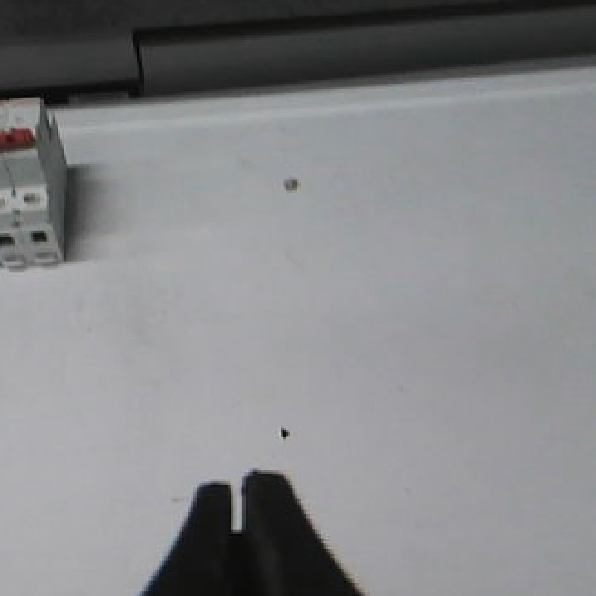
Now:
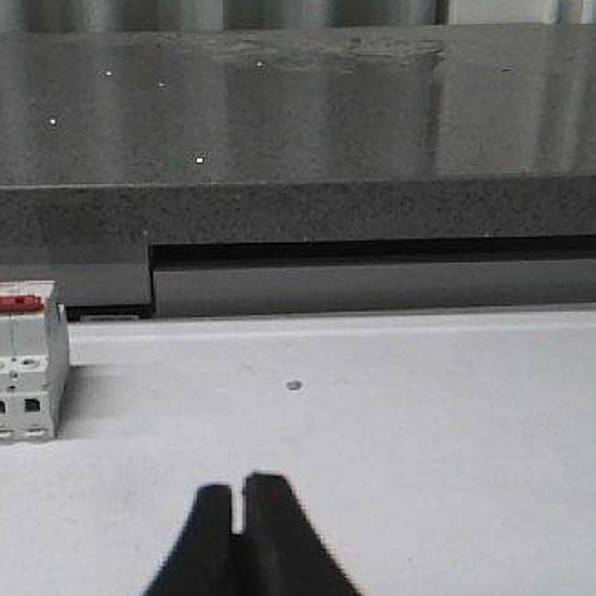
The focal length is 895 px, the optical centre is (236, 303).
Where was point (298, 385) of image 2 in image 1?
[294, 184]
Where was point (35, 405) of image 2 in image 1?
[42, 237]
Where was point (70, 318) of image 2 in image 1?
[58, 103]
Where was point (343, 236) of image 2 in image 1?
[340, 9]
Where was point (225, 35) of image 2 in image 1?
out of view
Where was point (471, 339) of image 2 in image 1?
[468, 111]
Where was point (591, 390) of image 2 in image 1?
[582, 174]
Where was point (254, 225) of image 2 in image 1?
[244, 3]
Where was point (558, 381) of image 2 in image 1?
[551, 164]
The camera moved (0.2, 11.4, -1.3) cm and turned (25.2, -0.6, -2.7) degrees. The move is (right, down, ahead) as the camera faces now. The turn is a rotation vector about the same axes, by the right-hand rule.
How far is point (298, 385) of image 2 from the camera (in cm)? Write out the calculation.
Match in image 1: (294, 184)
Lens distortion: small
Corrected for the turn = (294, 184) rotated by (-25.2, 0.6, 2.7) degrees = (302, 591)
Disparity in y = 591 − 385 = 206 px
Pixels from centre = 591 − 303 = 288 px
Depth = (focal length × move down − pixels from centre × move ahead) ÷ disparity = (895 × 11.4 − 288 × (-1.3)) ÷ 206 = (10203 − (-374.4)) ÷ 206 = 10577.4 ÷ 206 = 51.3 cm
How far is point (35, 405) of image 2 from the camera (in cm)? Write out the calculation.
Match in image 1: (42, 237)
Lens distortion: small
Corrected for the turn = (42, 237) rotated by (-25.2, 0.6, 2.7) degrees = (33, 636)
Disparity in y = 636 − 405 = 231 px
Pixels from centre = 636 − 303 = 333 px
Depth = (focal length × move down − pixels from centre × move ahead) ÷ disparity = (895 × 11.4 − 333 × (-1.3)) ÷ 231 = (10203 − (-432.9)) ÷ 231 = 10635.9 ÷ 231 = 46.0 cm
